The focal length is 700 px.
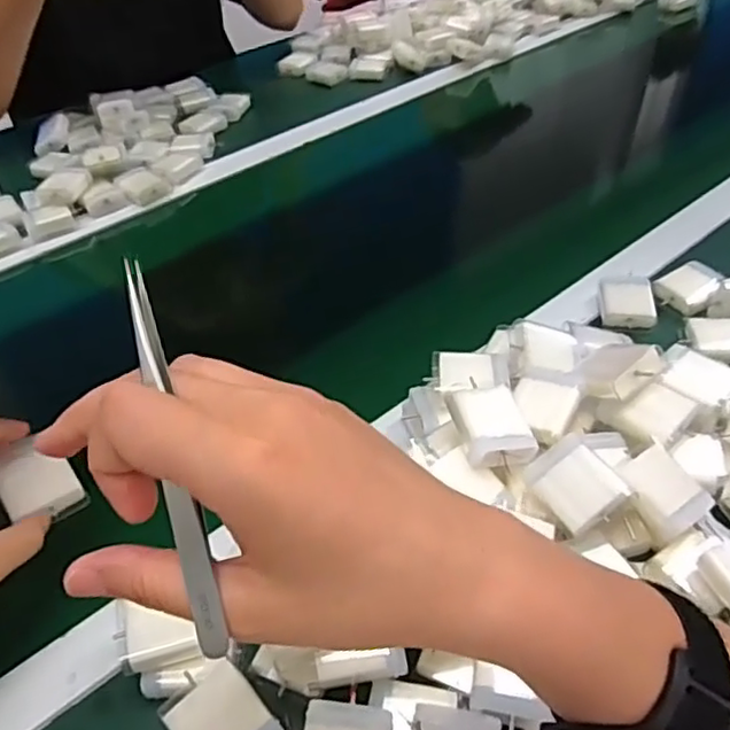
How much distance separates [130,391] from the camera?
0.634ft

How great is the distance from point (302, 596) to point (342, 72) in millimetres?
911

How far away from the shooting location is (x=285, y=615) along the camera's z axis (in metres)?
0.199

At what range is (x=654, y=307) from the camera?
1.865ft

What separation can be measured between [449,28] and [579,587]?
96.5 centimetres

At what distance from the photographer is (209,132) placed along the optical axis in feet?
2.796

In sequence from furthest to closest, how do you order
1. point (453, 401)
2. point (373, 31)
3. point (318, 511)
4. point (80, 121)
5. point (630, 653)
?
1. point (373, 31)
2. point (80, 121)
3. point (453, 401)
4. point (630, 653)
5. point (318, 511)

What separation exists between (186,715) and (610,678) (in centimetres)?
21.6

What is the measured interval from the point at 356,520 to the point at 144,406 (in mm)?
67

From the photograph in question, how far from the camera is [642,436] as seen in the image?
427 mm

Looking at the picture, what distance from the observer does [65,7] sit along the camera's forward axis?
91.6cm

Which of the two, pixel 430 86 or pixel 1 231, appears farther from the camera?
pixel 430 86

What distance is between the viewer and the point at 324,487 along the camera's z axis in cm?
19.3

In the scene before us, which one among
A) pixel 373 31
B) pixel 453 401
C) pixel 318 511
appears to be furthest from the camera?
pixel 373 31

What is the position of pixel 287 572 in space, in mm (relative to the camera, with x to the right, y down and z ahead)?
(-22, 58, 196)

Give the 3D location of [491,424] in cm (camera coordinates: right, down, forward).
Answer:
(7.5, 3.5, 41.2)

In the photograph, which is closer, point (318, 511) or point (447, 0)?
point (318, 511)

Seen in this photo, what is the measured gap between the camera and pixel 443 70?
982mm

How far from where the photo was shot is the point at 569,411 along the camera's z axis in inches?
17.20

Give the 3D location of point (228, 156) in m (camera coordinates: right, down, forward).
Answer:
(-0.162, -0.248, 0.832)

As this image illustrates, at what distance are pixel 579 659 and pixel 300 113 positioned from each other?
0.843 m

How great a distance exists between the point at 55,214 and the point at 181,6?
45.3cm

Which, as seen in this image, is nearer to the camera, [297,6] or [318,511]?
[318,511]
